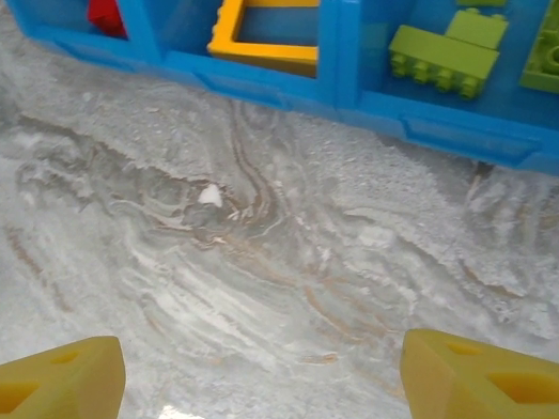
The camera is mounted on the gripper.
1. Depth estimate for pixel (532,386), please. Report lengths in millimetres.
roughly 74 millimetres
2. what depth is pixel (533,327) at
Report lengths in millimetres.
roughly 257 millimetres
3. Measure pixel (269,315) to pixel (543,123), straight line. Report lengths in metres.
roughly 0.222 metres
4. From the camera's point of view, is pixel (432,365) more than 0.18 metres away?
no
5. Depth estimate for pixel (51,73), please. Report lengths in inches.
roughly 16.5 inches
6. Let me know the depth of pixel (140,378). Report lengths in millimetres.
roughly 327 millimetres
